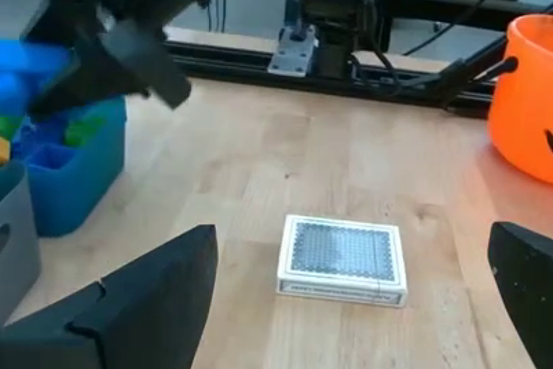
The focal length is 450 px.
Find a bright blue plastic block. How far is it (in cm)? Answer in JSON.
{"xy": [10, 66], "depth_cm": 30.2}
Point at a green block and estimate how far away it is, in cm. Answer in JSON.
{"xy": [0, 125], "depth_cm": 34.3}
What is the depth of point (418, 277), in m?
0.34
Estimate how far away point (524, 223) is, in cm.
40.3
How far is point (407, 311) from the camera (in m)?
0.31
